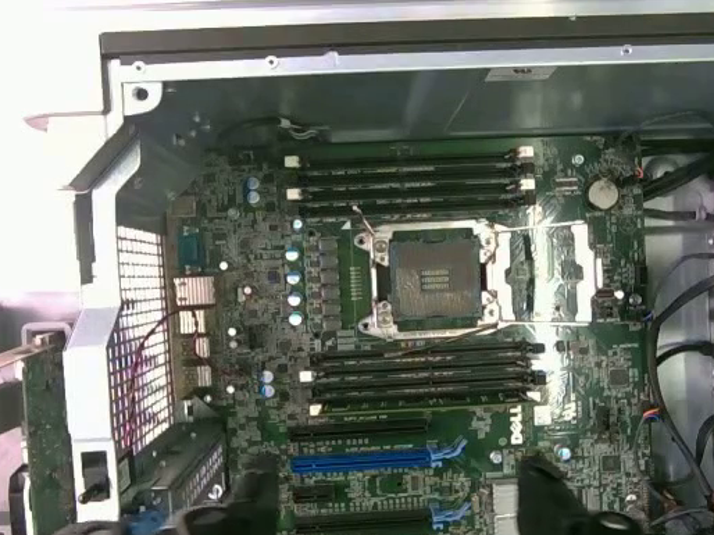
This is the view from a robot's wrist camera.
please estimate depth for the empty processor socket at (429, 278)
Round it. 36cm
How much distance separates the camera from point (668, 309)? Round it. 33cm
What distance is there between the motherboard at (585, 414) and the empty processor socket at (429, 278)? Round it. 14cm
